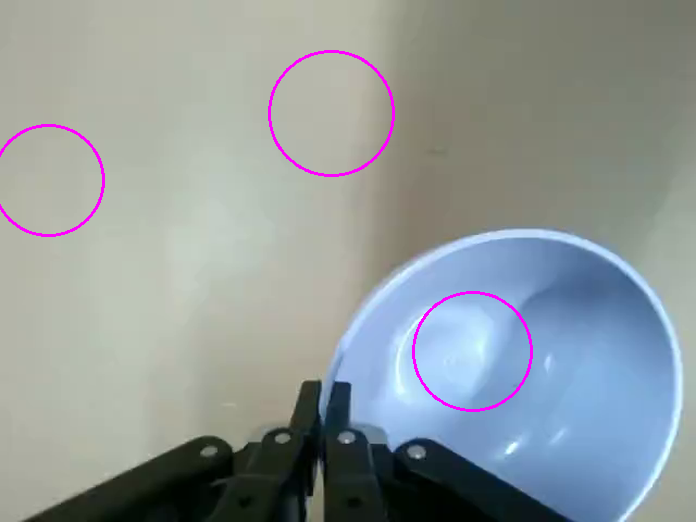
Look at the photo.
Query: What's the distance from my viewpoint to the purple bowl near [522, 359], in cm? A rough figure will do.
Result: ~18 centimeters
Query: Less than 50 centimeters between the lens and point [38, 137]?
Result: Yes
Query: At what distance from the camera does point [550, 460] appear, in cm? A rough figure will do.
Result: ~17 centimeters
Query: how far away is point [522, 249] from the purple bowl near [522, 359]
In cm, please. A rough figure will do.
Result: ~6 centimeters
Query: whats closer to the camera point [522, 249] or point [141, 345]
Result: Point [522, 249]
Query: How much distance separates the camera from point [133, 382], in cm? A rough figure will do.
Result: ~34 centimeters
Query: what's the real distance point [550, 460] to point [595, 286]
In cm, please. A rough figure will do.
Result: ~8 centimeters
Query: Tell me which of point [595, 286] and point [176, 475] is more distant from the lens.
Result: Point [595, 286]
